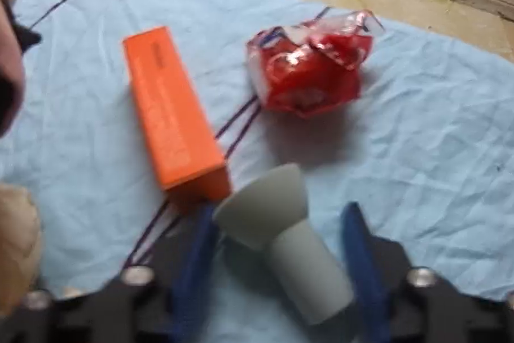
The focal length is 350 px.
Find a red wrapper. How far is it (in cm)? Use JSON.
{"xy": [308, 72], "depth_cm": 13.2}
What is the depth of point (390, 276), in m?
0.08
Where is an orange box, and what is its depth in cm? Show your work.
Pixel: (174, 117)
Edge pixels: (141, 131), (203, 109)
Span in the image = sqrt((203 - 141)^2 + (131 - 109)^2) = 66 px
Physical span: about 2.5 cm
Distance from the camera = focal length * physical span / span in the image = 350 * 2.5 / 66 = 13.3 cm
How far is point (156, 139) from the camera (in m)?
0.12
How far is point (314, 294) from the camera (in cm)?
9.3
